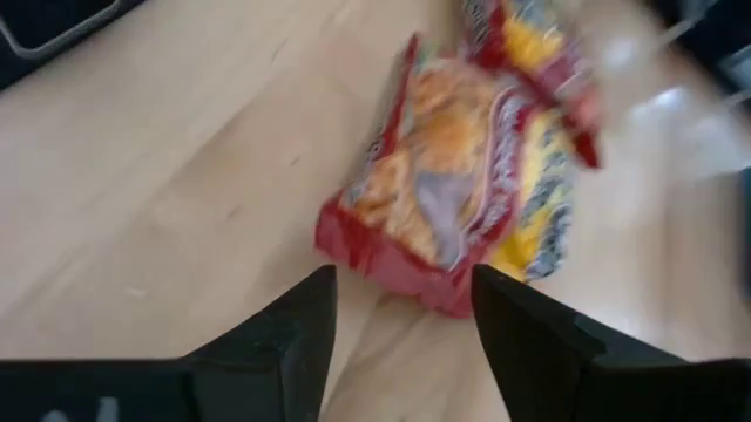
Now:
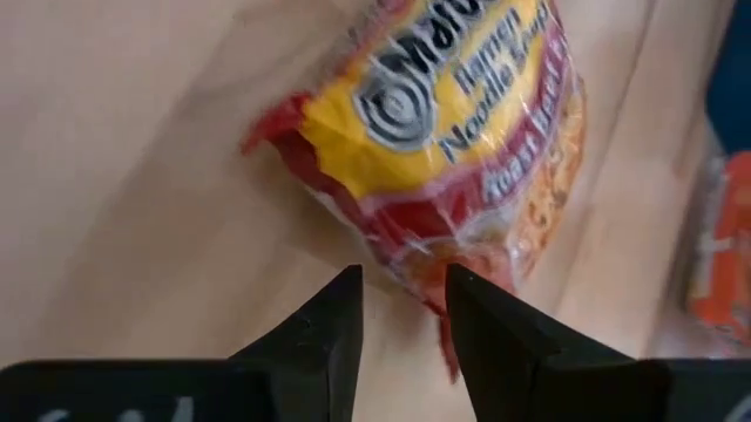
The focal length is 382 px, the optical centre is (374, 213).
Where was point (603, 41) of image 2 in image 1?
[640, 258]
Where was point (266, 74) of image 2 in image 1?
[397, 338]
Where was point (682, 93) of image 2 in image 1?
[720, 290]
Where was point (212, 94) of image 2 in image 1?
[361, 361]
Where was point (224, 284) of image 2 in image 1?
out of view
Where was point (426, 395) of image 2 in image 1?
out of view
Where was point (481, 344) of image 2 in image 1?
on the gripper
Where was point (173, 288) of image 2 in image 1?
out of view
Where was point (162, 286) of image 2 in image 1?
out of view
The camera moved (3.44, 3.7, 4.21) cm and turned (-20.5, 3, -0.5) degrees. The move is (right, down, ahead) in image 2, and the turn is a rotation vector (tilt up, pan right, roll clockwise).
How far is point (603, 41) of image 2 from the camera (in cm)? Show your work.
Match in image 1: (640, 258)
Lens distortion: small
With the camera's turn undone = (640, 258) rotated by (20.5, -3, 0.5) degrees = (617, 122)
Shift in y = 122 - 41 = 81 px
Pixels from centre = 122 - 213 = -91 px
Depth = (focal length · move down - pixels from centre · move ahead) / shift = (382 · 3.7 - (-91) · 4.21) / 81 = (1413.4 - (-383.11)) / 81 = 1796.51 / 81 = 22.2 cm
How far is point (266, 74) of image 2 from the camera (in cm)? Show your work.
Match in image 1: (397, 338)
Lens distortion: small
With the camera's turn undone = (397, 338) rotated by (20.5, -3, 0.5) degrees = (376, 197)
Shift in y = 197 - 74 = 123 px
Pixels from centre = 197 - 213 = -16 px
Depth = (focal length · move down - pixels from centre · move ahead) / shift = (382 · 3.7 - (-16) · 4.21) / 123 = (1413.4 - (-67.36)) / 123 = 1480.76 / 123 = 12.0 cm
